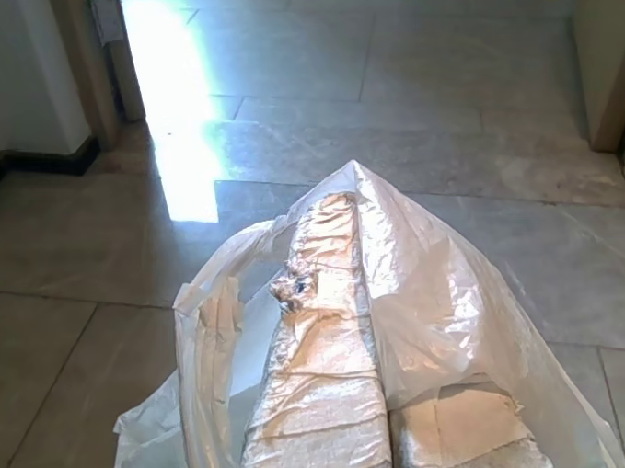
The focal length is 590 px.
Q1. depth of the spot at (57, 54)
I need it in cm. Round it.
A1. 119cm

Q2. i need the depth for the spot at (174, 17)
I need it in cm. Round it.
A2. 201cm

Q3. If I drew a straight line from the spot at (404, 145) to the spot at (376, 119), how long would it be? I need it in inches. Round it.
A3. 5in

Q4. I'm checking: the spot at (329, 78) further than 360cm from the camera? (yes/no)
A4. No

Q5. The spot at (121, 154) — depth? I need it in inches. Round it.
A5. 54in

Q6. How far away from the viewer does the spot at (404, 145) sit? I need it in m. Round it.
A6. 1.37m

